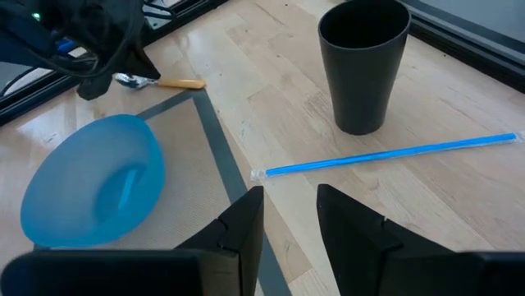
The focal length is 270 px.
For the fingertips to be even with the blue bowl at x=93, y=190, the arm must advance twenty-three centimetres.
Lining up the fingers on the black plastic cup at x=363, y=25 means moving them nine centimetres right and eight centimetres up.
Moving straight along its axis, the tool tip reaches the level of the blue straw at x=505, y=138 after sixteen centimetres.
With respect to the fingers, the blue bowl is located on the left.
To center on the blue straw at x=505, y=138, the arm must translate right.
